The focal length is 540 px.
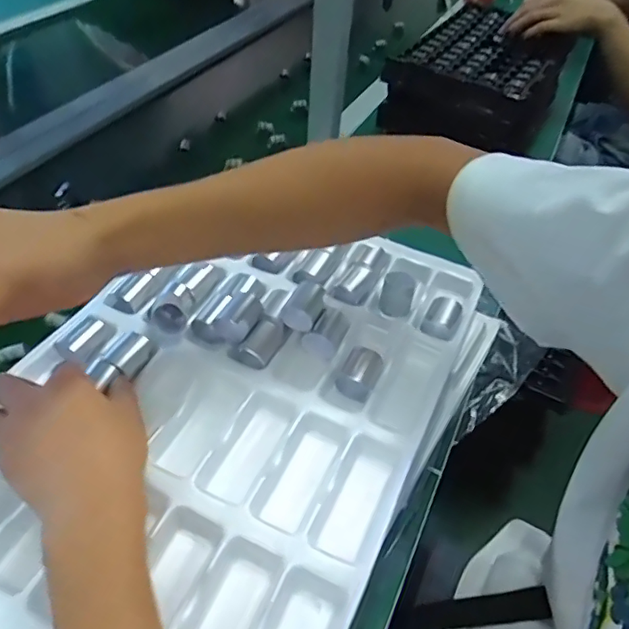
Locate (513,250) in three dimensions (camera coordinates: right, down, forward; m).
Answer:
(0.130, -0.042, 0.351)

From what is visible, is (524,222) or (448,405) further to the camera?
(448,405)

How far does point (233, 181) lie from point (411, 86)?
1.501ft

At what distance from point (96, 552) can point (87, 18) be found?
1654 millimetres

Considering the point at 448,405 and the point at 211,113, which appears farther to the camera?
the point at 211,113

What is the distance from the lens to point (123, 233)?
1.069 ft

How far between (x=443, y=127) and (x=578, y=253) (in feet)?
1.614

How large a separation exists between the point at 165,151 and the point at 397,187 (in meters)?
0.929

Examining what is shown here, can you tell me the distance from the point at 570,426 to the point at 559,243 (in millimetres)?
770

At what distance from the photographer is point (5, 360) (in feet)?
1.634

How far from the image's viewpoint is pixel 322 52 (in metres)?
0.749

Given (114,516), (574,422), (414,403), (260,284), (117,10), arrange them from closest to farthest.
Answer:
(114,516) → (414,403) → (260,284) → (574,422) → (117,10)

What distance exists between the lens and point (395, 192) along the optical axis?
387 millimetres

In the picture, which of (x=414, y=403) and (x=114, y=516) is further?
(x=414, y=403)

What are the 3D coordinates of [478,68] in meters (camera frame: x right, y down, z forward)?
(0.234, -0.351, 0.769)

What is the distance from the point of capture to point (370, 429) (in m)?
0.416

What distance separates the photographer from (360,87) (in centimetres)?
108.6

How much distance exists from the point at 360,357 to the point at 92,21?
153.2 centimetres

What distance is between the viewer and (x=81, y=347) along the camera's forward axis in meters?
0.444

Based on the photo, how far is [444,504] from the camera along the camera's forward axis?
109.9cm

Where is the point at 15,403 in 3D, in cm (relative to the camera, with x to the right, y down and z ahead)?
(-19.6, 5.8, 35.4)

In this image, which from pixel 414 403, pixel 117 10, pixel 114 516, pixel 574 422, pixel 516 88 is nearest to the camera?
pixel 114 516

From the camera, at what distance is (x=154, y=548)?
355mm
